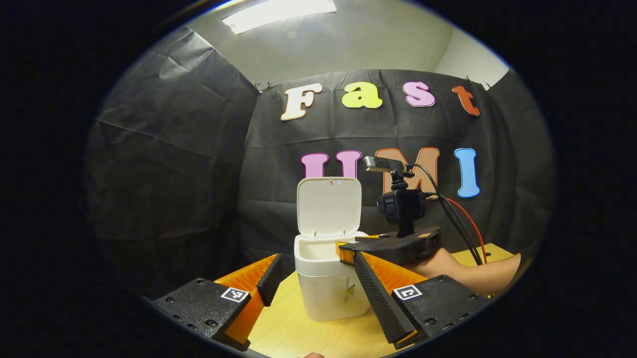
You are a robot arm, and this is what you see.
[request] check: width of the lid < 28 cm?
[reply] Yep.
